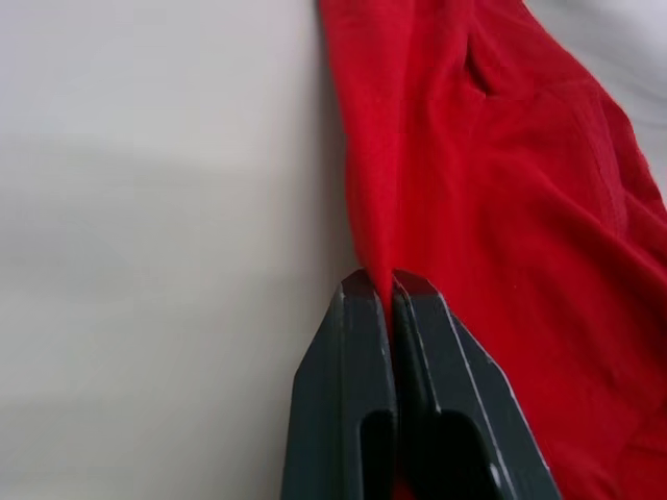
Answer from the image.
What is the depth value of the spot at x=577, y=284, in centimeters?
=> 11.9
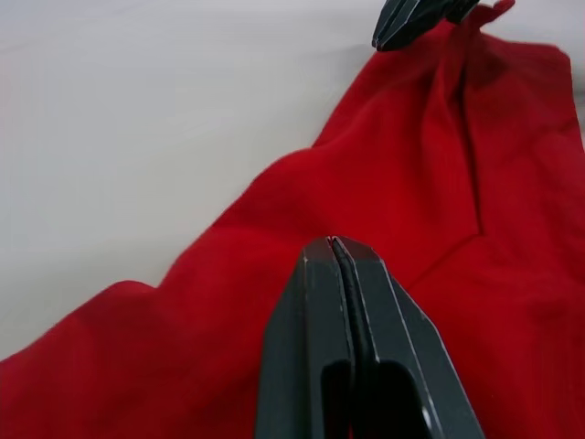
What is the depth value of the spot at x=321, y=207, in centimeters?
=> 13.1
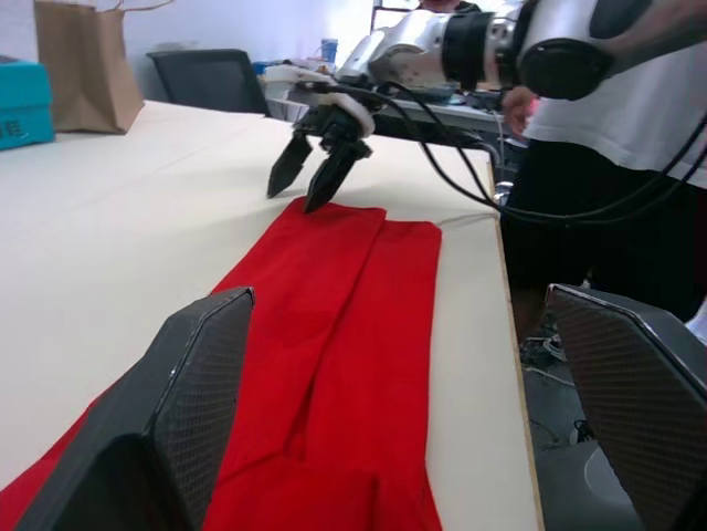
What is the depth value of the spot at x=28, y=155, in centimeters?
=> 53.3
